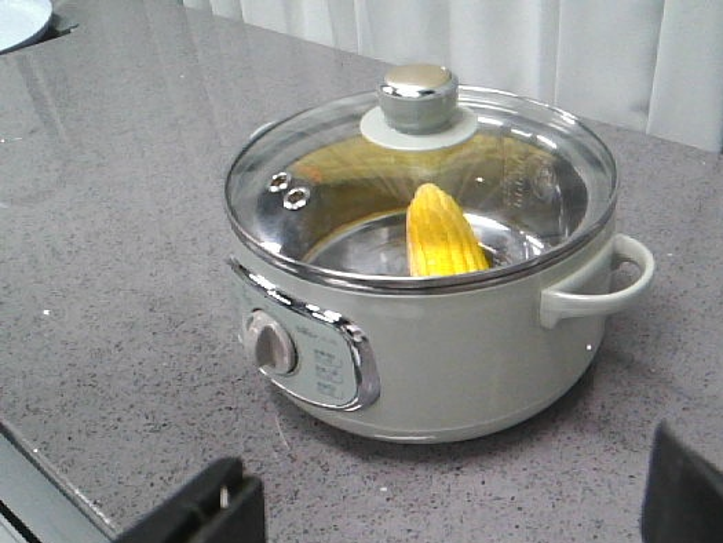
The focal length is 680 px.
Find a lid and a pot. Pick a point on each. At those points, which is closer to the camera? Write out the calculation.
Lid: at (558, 168), depth ~ 45.4 cm
Pot: at (390, 354), depth ~ 35.3 cm
Comparison: 35.3 < 45.4
Closer to the camera: pot
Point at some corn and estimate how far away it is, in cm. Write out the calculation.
Location: (442, 241)
Edge pixels: (407, 232), (470, 226)
Span in the image = sqrt((470 - 407)**2 + (232 - 226)**2) = 63 px
Physical span ~ 4.4 cm
Distance from the camera = focal length * physical span / span in the image = 680 * 4.4 / 63 = 47.5 cm
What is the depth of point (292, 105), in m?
0.83
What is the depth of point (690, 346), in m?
0.49
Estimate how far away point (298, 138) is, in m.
0.47
